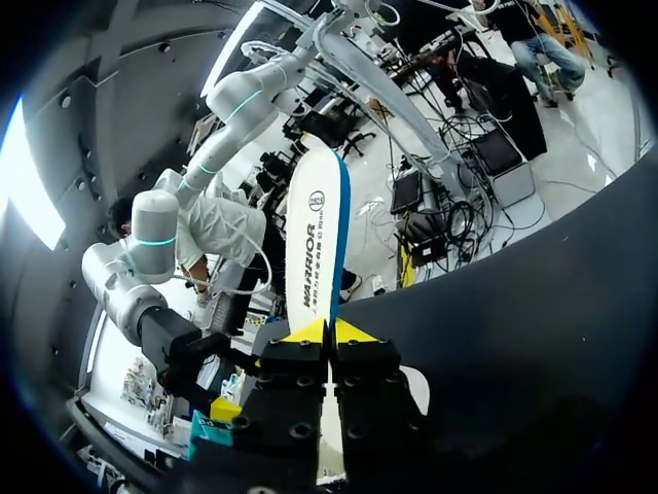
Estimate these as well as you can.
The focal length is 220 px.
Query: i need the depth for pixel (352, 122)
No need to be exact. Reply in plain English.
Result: I'd estimate 3539 mm.
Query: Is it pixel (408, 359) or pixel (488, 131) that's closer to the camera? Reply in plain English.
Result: Pixel (408, 359) is closer to the camera.
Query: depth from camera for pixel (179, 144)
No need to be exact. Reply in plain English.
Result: Somewhere near 3689 mm.
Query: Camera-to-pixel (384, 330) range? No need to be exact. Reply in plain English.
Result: Approximately 306 mm.
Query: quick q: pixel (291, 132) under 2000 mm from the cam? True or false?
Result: False.
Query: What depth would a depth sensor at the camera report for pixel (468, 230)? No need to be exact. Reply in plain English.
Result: I'd estimate 927 mm.
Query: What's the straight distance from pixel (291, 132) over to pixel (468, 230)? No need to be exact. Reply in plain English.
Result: 5535 mm or so.
